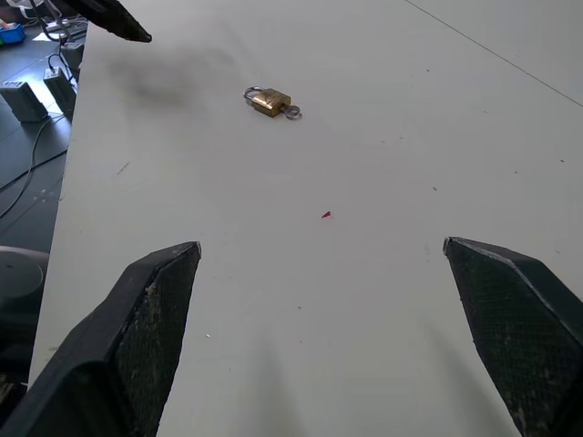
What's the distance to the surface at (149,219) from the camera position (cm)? 22.0 cm
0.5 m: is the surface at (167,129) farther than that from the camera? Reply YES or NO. NO
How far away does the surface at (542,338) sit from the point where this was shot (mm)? 64 mm
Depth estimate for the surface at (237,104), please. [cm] 29.5 cm
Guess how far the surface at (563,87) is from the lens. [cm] 27.3 cm
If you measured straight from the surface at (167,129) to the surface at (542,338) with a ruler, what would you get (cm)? 27.3 cm
